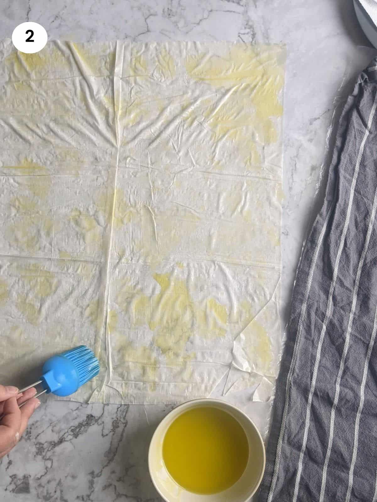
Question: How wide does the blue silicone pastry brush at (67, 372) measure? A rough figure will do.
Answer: Around 0.04 meters

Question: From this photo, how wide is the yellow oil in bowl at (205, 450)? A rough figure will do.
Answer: Around 0.09 meters

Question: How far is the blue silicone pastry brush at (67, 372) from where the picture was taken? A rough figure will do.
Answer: Around 0.63 meters

